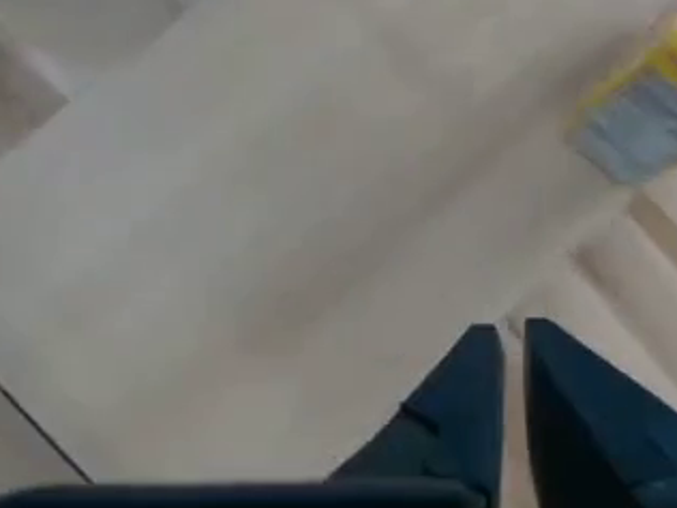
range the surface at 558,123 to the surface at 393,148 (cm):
8
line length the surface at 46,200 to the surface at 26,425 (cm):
11
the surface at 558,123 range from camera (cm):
31
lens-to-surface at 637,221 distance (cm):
35
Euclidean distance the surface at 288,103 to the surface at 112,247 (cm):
10
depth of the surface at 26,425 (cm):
35
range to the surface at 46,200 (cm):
31
